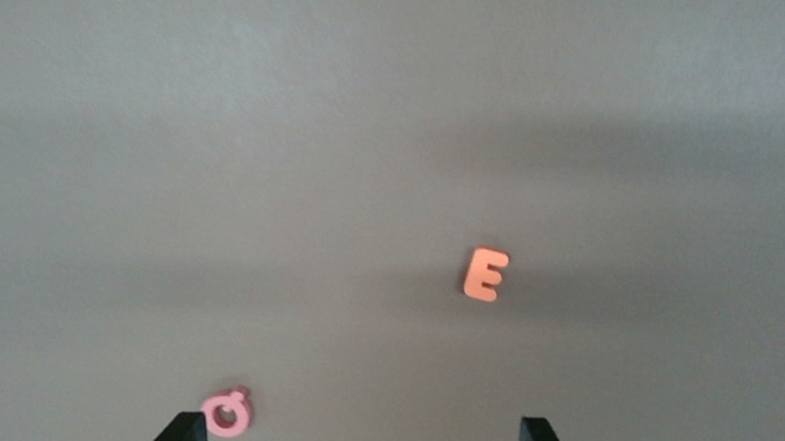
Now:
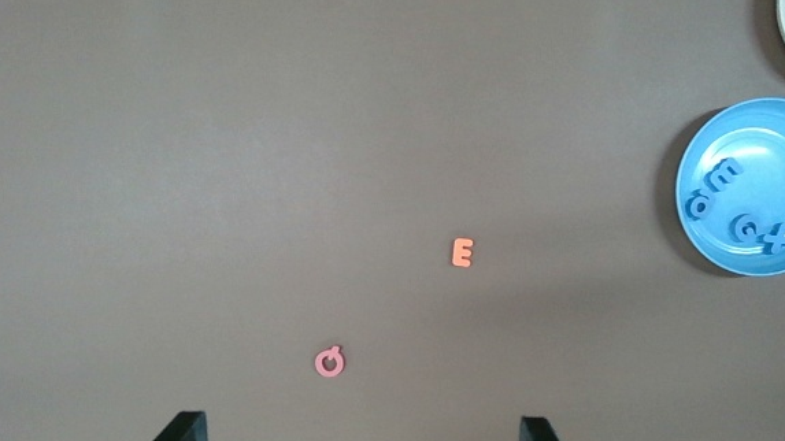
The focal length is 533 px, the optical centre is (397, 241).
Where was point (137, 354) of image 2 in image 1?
out of view
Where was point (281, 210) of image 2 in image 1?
[161, 140]
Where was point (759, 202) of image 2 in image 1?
out of view
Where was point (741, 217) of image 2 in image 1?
out of view
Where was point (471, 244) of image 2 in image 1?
[505, 263]
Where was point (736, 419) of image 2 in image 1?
out of view
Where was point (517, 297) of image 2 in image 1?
[566, 365]
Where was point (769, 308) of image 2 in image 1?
out of view
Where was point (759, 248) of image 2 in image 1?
out of view
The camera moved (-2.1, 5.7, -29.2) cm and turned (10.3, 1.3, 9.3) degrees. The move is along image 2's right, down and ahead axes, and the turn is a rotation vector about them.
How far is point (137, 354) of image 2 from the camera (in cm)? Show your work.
Same point in image 1: out of view, so can't triangulate
Estimated depth: about 62.8 cm
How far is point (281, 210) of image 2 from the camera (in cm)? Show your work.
Same point in image 1: (161, 140)
Lens distortion: small
Corrected for the turn = (161, 140) rotated by (-10.3, -1.3, -9.3) degrees = (144, 276)
Shift in x = 144 - 281 = -137 px
Pixels from centre = 144 - 397 = -253 px
Depth = (focal length * move right - pixels from centre * move ahead) / shift = (533 * (-2.1) - (-253) * (-29.2)) / (-137) = (-1119.3 - 7387.6) / (-137) = -8506.9 / (-137) = 62.1 cm
